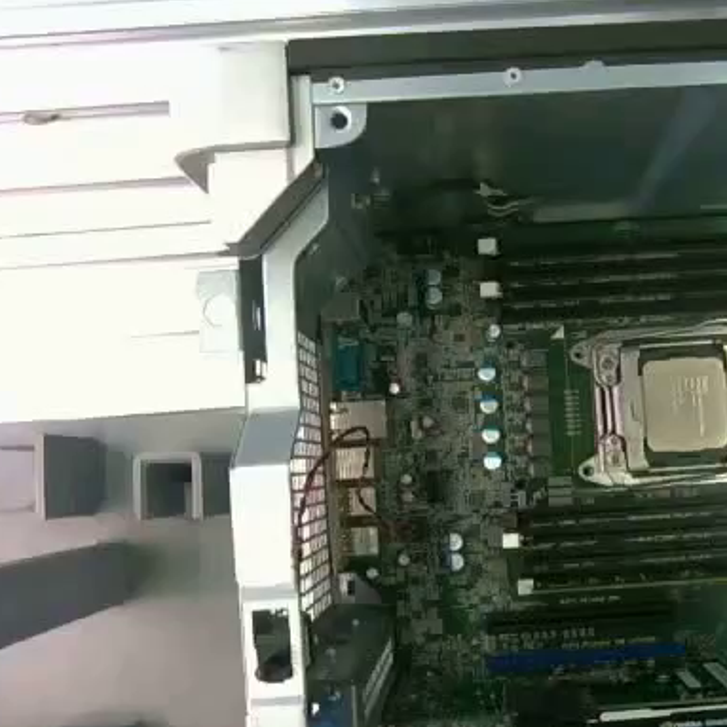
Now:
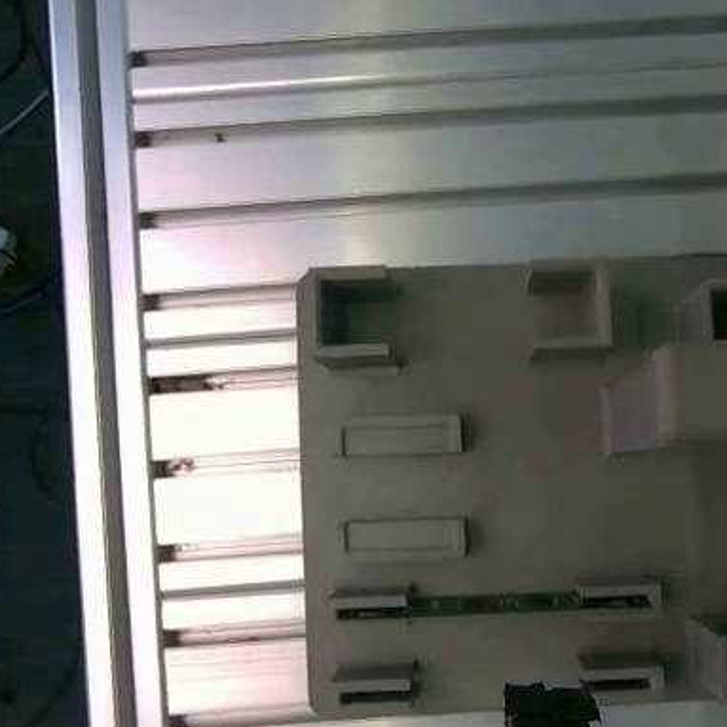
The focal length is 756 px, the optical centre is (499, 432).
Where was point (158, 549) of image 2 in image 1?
out of view
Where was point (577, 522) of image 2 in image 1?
[64, 675]
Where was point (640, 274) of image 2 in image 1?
[131, 435]
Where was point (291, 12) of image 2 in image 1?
out of view
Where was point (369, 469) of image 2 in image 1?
out of view
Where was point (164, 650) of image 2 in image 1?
out of view
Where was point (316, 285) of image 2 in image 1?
out of view
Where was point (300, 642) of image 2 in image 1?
out of view
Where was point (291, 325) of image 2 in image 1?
out of view
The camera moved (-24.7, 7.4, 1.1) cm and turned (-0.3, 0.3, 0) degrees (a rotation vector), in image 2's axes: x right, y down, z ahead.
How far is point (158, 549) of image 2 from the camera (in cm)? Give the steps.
Same point in image 1: out of view, so can't triangulate
Depth ≈ 35.6 cm
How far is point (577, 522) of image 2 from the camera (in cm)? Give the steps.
Same point in image 1: (64, 675)
Lens distortion: small
Without the rotation = (64, 675) rotated by (0.3, -0.3, 0) degrees = (59, 671)
Parallax in x = 59 − 577 = -518 px
Pixels from centre = 59 − 499 = -440 px
Depth = (focal length × move right − pixels from centre × move ahead) / parallax = (756 × (-24.7) − (-440) × 1.1) / (-518) = (-18673.2 − (-484)) / (-518) = -18189.2 / (-518) = 35.1 cm
